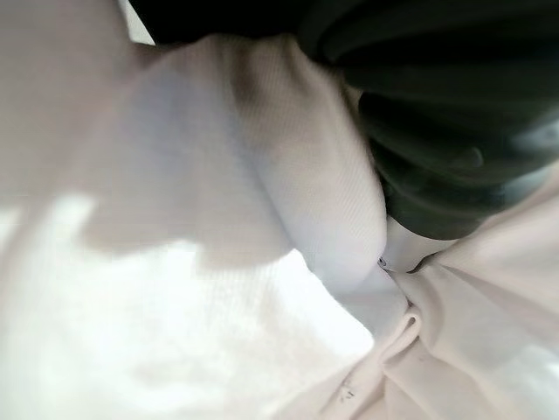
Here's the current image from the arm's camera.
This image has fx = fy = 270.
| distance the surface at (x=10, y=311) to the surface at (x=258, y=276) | 7cm |
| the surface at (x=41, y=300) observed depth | 7cm |
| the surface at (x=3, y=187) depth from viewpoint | 7cm |
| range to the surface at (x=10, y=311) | 7cm |
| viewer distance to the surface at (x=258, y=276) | 7cm |
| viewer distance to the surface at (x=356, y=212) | 7cm |
